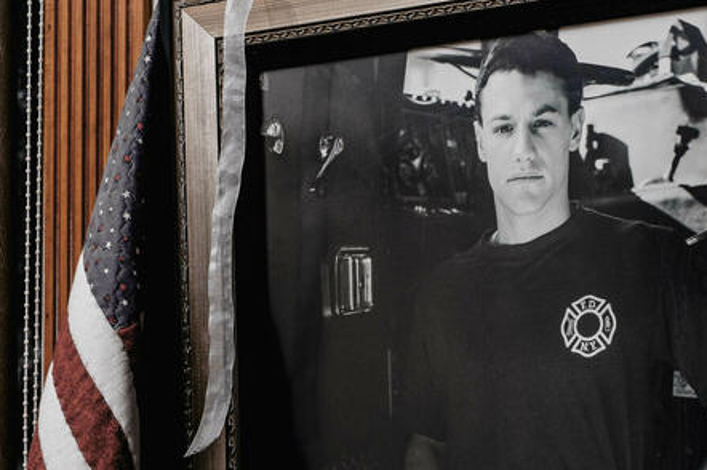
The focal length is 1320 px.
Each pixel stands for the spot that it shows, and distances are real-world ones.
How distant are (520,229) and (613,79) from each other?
139 millimetres

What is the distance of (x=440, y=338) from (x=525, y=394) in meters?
0.09

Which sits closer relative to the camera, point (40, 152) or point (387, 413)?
point (387, 413)

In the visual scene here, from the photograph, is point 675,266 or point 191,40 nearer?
point 675,266

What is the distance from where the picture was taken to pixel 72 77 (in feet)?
4.19

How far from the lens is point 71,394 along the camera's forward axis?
3.61 ft

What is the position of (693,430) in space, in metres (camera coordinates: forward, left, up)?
(0.98, -0.26, -0.15)

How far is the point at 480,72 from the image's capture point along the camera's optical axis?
1087 millimetres

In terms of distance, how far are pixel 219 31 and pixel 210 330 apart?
262 millimetres

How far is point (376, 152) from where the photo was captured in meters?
1.12

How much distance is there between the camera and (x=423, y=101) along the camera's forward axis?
1.11m

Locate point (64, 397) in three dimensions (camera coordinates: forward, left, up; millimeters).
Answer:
(1104, 233, -133)

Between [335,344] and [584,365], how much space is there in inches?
8.5

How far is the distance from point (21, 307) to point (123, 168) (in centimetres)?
26

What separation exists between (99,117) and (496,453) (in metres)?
0.49

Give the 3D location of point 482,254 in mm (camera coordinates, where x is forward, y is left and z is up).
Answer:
(1066, -104, -16)

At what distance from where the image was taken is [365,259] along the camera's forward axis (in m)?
1.11

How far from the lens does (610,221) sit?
40.3 inches

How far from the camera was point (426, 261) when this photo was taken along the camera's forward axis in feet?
3.56

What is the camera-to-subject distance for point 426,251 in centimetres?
109
